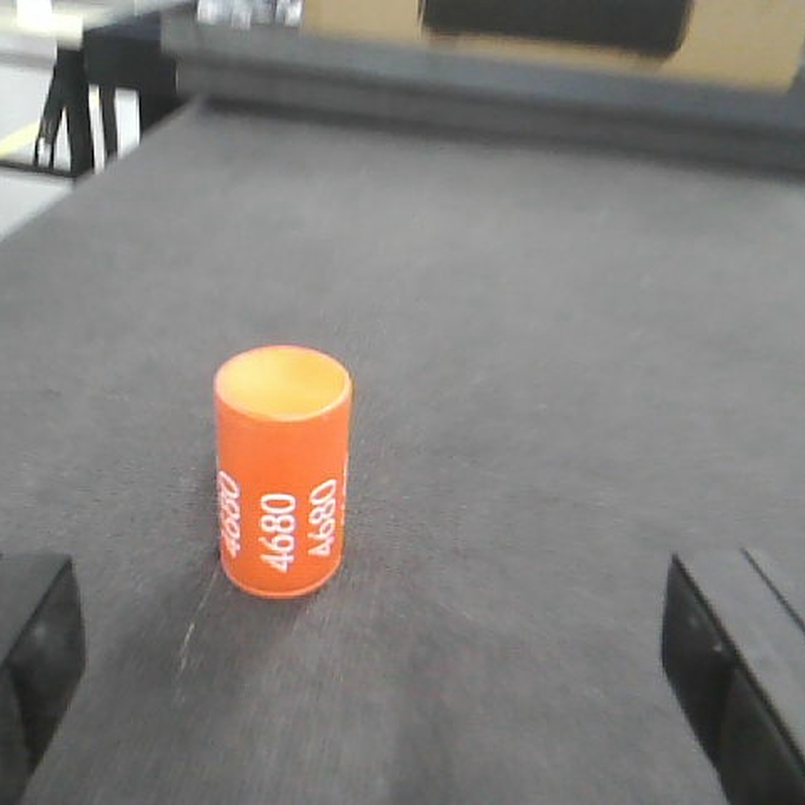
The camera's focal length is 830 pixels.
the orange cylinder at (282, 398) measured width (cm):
4
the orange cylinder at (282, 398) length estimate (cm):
9
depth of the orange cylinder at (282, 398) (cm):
26
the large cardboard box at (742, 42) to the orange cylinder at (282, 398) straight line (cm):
67
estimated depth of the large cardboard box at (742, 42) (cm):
74
